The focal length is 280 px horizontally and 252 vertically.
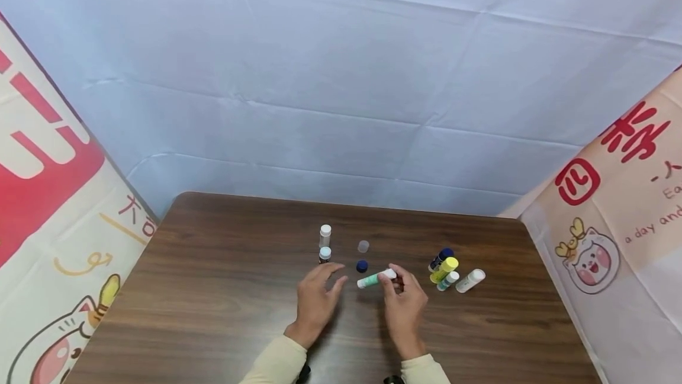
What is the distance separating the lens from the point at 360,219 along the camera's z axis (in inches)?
31.29

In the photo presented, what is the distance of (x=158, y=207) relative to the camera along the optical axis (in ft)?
2.436

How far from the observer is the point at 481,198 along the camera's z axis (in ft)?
2.529

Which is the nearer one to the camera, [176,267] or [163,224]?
[176,267]

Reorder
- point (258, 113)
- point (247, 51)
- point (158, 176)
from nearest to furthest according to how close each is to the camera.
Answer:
point (247, 51), point (258, 113), point (158, 176)

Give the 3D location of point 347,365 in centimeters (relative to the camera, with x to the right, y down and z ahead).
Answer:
(1.3, 37.4, 55.4)

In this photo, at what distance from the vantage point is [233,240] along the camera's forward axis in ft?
2.425

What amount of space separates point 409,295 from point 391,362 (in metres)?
0.202

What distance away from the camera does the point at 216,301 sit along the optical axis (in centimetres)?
61.8

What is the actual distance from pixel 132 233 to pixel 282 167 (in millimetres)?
371

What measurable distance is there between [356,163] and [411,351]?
1.364ft

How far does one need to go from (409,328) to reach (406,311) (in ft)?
0.091

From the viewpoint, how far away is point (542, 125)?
0.543 meters

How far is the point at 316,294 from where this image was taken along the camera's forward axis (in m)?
0.475

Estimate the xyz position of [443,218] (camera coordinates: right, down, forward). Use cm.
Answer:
(30.0, 8.5, 83.1)

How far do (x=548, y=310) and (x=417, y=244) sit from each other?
0.330 metres

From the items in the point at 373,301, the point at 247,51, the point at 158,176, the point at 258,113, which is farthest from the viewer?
the point at 158,176

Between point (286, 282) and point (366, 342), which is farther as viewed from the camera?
point (286, 282)

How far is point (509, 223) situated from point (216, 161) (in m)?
0.841

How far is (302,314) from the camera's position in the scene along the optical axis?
0.478 m

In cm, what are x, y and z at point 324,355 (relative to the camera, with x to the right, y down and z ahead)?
(-3.2, 36.3, 56.8)

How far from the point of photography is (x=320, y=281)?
0.485 m
